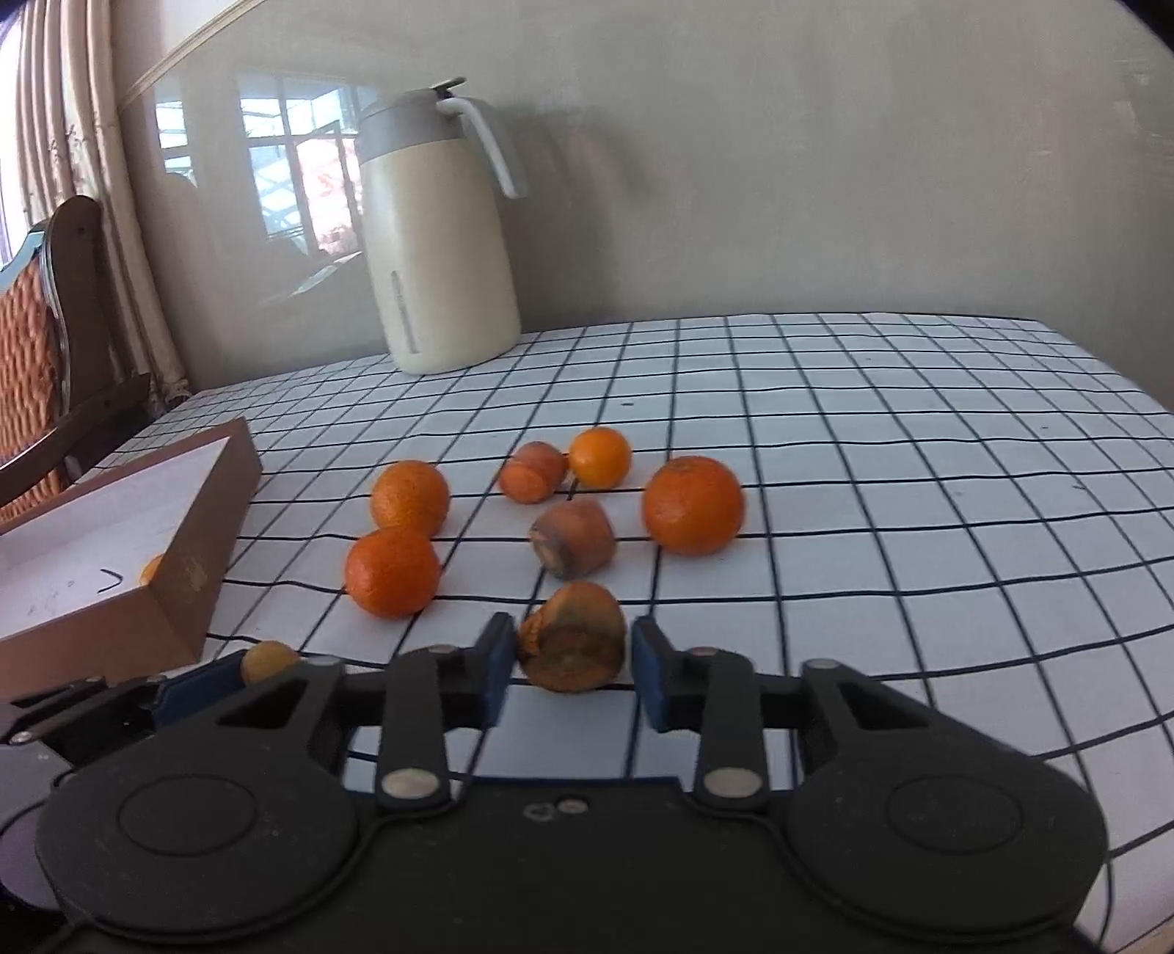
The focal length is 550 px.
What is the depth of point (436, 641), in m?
0.203
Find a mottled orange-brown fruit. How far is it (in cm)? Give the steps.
Pixel: (695, 508)
Edges: (642, 505), (744, 505)
Span in the image = 744 − 642 = 102 px
Physical span ≈ 4.1 cm
Depth = focal length × physical span ÷ span in the image = 550 × 4.1 ÷ 102 = 22.1 cm
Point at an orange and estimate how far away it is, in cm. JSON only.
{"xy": [409, 494], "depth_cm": 24.5}
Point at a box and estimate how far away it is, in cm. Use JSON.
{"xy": [119, 531], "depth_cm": 33.0}
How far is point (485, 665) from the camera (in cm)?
10.1
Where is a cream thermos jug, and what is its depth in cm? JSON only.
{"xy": [438, 263], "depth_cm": 44.5}
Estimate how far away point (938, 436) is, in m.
0.268
